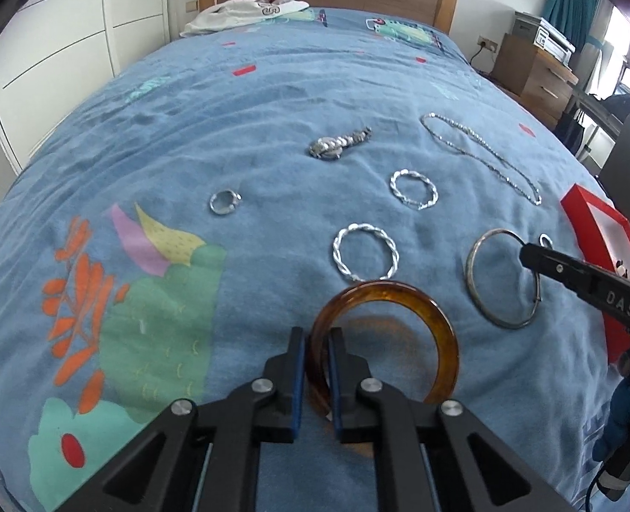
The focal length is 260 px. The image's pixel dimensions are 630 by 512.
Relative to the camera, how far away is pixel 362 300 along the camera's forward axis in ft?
0.41

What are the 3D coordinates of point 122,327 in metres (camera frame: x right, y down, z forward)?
(-0.109, 0.039, 0.115)

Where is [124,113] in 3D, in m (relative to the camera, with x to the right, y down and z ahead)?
(-0.269, -0.205, 0.257)

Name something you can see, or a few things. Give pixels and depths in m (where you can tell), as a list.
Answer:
- amber bangle (428, 316)
- watch (334, 145): 0.204 m
- silver ring (223, 203)

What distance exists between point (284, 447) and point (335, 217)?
0.431ft

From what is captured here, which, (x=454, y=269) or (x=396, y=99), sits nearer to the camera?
(x=454, y=269)

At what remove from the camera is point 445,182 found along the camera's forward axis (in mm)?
194

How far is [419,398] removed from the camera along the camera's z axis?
0.11 m

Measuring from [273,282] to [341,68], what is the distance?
15.28 inches

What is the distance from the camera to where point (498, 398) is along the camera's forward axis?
105 millimetres

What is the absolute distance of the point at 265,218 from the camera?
159 millimetres

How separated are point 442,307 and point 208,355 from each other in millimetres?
129

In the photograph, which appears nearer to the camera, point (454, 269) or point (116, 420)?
point (116, 420)

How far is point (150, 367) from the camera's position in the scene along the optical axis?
4.20 inches

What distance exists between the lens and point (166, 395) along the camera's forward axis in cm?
10.0

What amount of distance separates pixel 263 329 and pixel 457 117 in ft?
1.17

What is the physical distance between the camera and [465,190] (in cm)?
19.0

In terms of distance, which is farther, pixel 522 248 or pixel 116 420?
pixel 522 248
